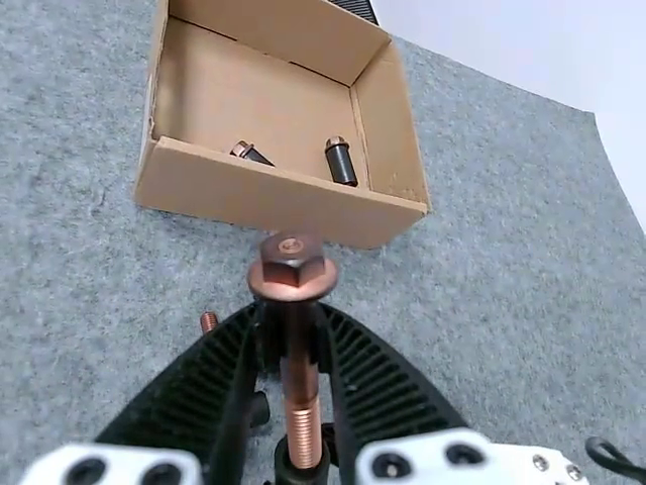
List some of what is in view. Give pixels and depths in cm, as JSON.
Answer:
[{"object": "copper hex-head bolt", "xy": [293, 275], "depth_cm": 11.0}]

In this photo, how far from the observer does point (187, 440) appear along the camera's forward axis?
0.082 metres

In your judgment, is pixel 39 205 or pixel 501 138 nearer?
pixel 39 205

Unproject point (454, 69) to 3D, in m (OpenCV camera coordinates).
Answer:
(0.177, -0.209, 0.572)

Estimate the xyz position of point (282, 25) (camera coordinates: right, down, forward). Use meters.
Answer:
(-0.025, -0.174, 0.378)

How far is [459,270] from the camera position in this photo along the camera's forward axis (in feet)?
1.285

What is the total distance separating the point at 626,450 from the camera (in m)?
0.370

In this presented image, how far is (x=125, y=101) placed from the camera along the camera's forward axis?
326mm

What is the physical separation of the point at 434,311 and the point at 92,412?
0.793 ft

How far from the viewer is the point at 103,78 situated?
0.327 m

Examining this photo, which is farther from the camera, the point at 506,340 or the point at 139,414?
the point at 506,340

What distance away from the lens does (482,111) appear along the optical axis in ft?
1.795

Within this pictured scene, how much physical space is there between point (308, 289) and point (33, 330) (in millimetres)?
194

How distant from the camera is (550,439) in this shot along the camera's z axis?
1.119ft

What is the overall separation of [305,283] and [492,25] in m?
0.825

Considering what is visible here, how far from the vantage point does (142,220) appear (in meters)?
0.291

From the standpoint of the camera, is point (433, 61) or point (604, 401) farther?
point (433, 61)

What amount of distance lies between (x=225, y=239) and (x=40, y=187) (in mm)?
113
